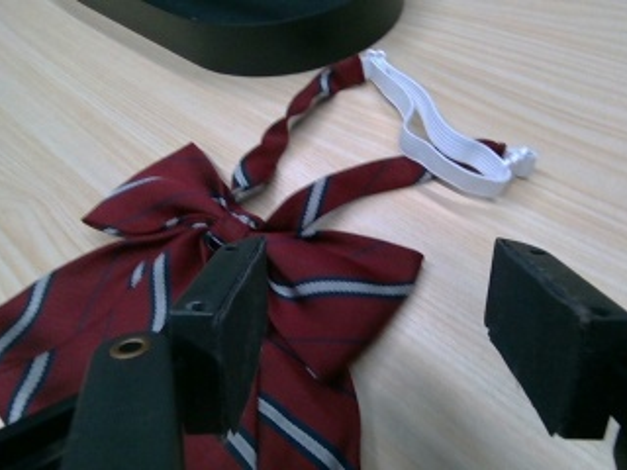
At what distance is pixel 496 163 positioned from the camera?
0.534 feet

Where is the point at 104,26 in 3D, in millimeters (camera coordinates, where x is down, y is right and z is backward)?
(-142, -141, -296)

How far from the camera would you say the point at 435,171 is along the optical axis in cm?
17.0

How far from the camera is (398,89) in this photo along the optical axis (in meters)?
0.200

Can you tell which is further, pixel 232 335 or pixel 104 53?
pixel 104 53

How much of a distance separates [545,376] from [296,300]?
8.3 centimetres

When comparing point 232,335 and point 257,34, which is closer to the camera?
point 232,335

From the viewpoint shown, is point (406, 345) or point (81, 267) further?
point (81, 267)

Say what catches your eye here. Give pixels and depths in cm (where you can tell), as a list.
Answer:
- bow tie (157, 288)
- white elastic strap (447, 136): 17.6 cm

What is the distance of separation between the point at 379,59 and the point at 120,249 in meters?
0.147

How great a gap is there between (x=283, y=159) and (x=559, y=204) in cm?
11.7

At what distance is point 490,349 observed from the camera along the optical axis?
0.132 meters

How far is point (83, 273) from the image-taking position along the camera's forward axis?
167 mm

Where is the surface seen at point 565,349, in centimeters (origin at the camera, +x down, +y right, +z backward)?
(1.9, 4.1, -6.7)

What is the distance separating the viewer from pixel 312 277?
0.140m

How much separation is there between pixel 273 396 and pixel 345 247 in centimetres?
5.6

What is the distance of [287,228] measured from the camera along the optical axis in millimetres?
160

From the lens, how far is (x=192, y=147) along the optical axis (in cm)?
20.0
